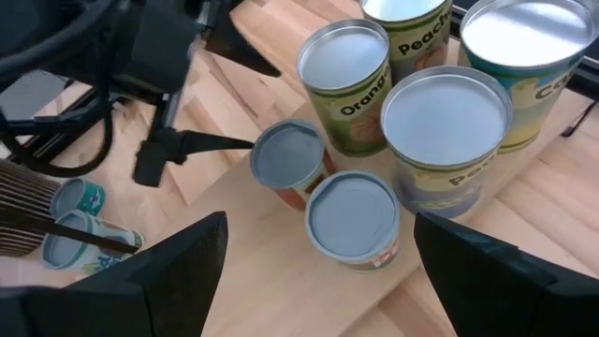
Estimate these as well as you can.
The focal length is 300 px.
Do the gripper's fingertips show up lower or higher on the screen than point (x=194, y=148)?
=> Lower.
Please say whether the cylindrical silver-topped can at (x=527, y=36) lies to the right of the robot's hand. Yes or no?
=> Yes.
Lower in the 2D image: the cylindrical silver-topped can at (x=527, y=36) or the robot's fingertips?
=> The robot's fingertips.
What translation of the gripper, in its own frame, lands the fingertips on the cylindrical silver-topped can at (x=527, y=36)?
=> Right: 12.6 cm, then up: 6.7 cm, then forward: 9.8 cm.
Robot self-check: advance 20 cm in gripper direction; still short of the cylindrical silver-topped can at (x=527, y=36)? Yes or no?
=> No.
